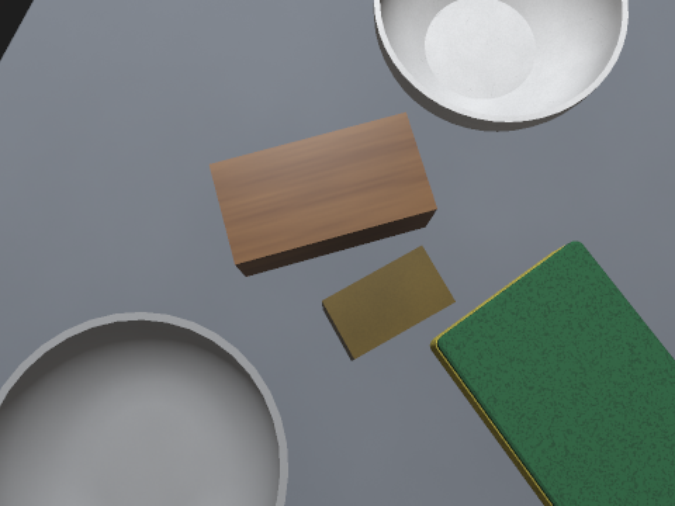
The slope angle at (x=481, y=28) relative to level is 0°.
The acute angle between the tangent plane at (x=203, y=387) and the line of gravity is 64°.
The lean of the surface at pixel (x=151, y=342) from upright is 41°.
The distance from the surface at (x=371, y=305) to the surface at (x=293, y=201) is 5.1 cm.
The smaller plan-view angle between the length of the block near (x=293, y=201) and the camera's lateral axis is 16°.
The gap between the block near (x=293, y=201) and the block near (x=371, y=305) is 1.3 cm.
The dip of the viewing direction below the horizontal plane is 79°.
